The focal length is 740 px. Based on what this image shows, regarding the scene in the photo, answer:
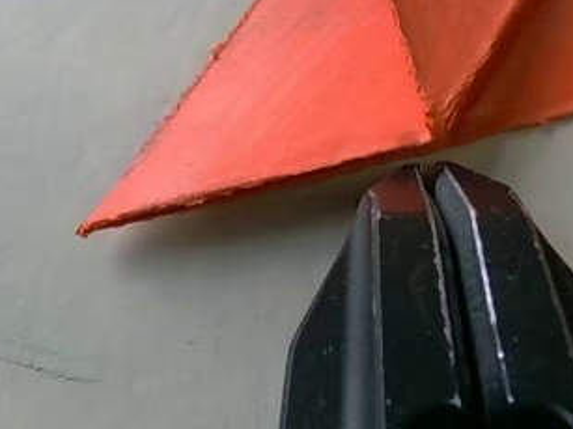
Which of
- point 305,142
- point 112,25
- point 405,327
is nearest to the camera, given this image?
point 405,327

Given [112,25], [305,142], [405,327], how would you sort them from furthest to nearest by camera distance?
[112,25], [305,142], [405,327]

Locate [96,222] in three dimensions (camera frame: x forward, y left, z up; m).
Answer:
(0.109, 0.027, -0.001)

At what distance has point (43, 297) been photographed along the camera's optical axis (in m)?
0.113

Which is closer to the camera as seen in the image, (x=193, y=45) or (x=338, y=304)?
(x=338, y=304)

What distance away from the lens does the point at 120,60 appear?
0.122m

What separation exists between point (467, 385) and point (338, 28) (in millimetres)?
64

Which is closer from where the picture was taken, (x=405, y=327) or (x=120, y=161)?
(x=405, y=327)

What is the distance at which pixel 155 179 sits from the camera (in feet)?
0.351

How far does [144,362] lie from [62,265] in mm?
20

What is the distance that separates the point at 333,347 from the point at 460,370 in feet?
0.037

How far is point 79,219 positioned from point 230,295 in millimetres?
27

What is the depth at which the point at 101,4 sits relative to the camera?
12.6cm

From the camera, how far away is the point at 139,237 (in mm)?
112

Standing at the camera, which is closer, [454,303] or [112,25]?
[454,303]

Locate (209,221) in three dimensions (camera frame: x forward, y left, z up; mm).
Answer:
(109, 11, -1)

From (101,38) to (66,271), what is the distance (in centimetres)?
3.9

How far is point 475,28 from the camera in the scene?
0.327 ft

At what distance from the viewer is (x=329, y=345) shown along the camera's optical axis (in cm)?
6.7

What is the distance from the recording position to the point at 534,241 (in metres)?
0.073

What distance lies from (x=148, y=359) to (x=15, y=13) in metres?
0.065

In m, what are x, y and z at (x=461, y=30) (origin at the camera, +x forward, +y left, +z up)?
(0.100, -0.025, 0.026)

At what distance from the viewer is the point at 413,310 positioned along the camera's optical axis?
6.5 centimetres
